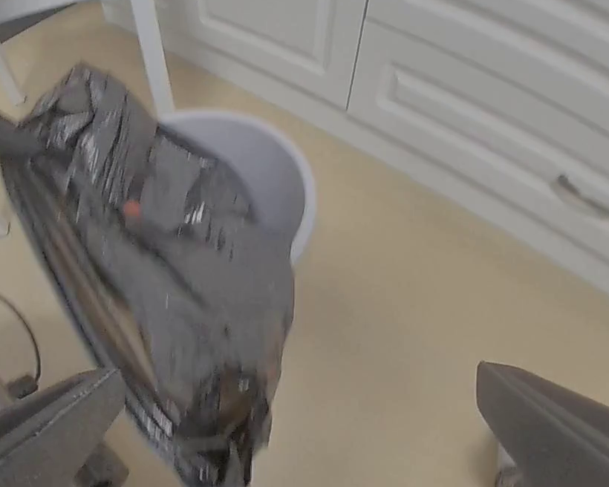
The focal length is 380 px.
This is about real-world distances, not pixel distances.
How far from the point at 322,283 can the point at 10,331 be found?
18.45 inches

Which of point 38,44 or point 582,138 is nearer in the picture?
point 582,138

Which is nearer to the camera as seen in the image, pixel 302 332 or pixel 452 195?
pixel 302 332

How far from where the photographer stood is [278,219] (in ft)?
1.32

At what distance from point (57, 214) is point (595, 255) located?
717 millimetres

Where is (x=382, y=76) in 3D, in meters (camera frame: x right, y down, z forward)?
(0.121, -0.250, 0.539)

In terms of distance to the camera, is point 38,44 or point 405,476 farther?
point 38,44

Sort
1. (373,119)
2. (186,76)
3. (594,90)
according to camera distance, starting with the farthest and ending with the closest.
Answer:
1. (186,76)
2. (373,119)
3. (594,90)

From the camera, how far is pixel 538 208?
54.4cm

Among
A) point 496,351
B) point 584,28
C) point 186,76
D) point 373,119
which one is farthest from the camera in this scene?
point 186,76

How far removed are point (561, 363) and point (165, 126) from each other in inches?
25.07

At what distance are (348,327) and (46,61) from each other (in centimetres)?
94.9

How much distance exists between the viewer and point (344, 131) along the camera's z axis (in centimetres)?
68.6

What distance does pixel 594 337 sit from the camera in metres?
0.54

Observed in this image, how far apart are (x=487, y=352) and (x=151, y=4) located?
63.4cm

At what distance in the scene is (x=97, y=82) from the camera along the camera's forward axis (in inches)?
11.76

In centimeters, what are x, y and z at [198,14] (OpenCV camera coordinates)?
(-21.1, -45.0, 66.1)

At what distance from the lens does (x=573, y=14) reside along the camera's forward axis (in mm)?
321

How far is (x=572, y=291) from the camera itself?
58.3 cm

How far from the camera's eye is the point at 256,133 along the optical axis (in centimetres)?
38.9

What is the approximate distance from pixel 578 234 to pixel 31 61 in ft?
4.10

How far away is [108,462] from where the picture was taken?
1.117ft

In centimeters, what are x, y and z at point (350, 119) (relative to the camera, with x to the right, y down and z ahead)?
(8.3, -21.8, 65.7)
